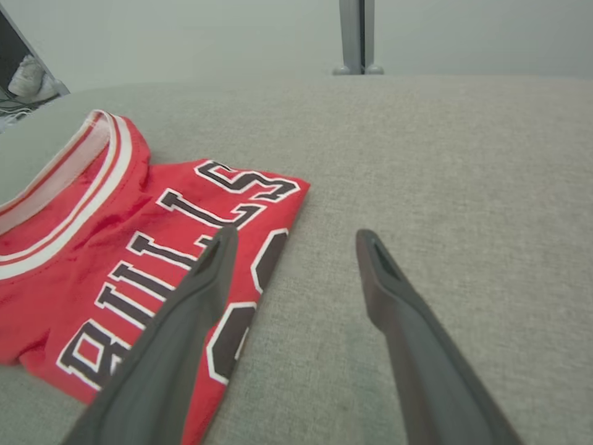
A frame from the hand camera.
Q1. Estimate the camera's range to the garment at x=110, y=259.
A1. roughly 17.8 cm

